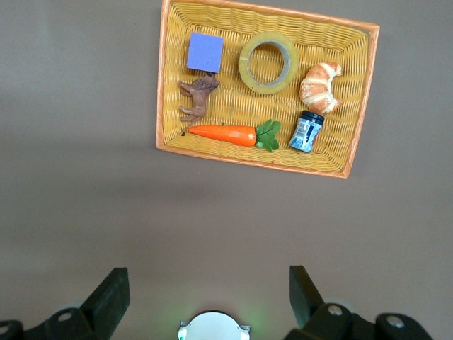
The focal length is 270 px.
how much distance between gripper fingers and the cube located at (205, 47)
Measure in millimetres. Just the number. 435
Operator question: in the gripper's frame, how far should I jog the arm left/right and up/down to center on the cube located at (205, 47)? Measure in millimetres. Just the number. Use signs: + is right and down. -27, -243
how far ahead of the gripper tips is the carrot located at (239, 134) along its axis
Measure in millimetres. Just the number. 416
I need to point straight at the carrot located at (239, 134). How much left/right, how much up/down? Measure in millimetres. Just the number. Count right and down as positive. +38, -87
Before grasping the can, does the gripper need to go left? No.
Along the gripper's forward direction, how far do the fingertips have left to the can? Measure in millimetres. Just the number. 391
